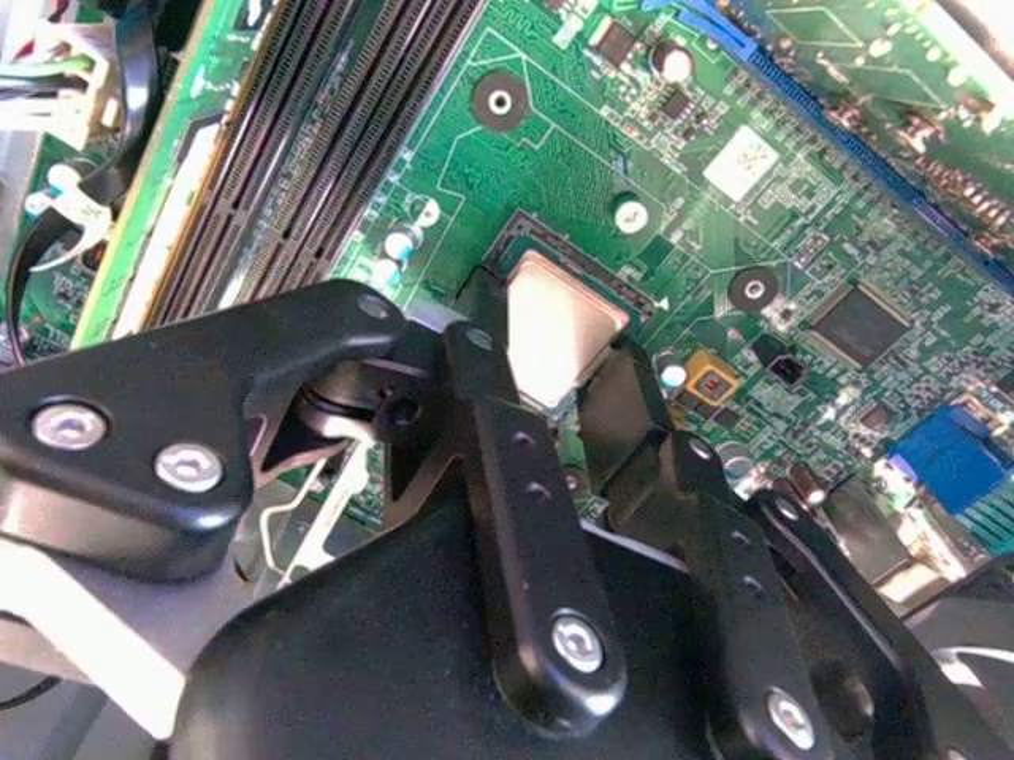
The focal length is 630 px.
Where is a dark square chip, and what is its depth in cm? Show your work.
Position in the image: (861, 328)
Edge pixels: (837, 354), (880, 301)
Apparent size = √((880 - 837)² + (354 - 301)²) = 68 px
True size ≈ 1.6 cm
Depth = focal length × true size / apparent size = 630 × 1.6 / 68 = 14.8 cm
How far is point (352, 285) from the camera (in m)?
0.11
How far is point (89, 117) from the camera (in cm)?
11.6
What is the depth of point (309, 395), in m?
0.10
